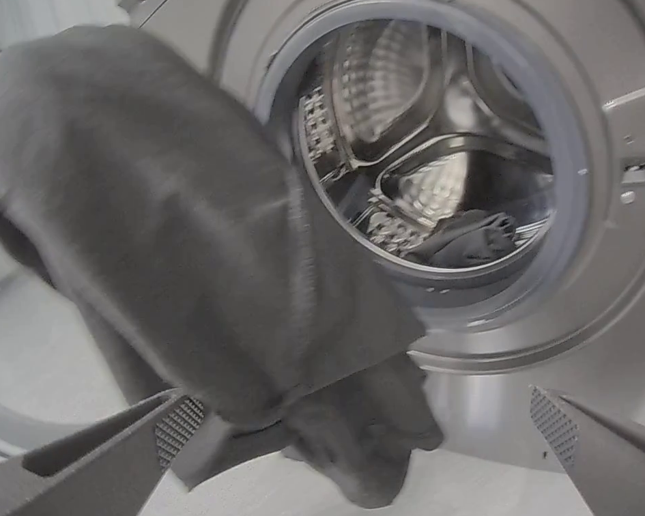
(1) How far does the camera sit from pixel (273, 1)?
Options: 113.7 centimeters | 26.0 centimeters | 54.4 centimeters | 12.5 centimeters
Solution: 26.0 centimeters
(2) Given pixel (401, 32) and pixel (569, 55), return the one farther from the camera.
Options: pixel (401, 32) | pixel (569, 55)
Solution: pixel (401, 32)
(3) Is pixel (449, 401) at a shallower depth than pixel (631, 19)?
Options: Yes | No
Solution: No
(4) Between pixel (362, 203) and pixel (414, 145), what's closest to the camera?
Options: pixel (362, 203) | pixel (414, 145)
Solution: pixel (414, 145)
(5) Find the distance between pixel (401, 32) and pixel (273, 1).
Options: 29.6 centimeters | 48.7 centimeters | 131.7 centimeters | 80.1 centimeters
Solution: 29.6 centimeters
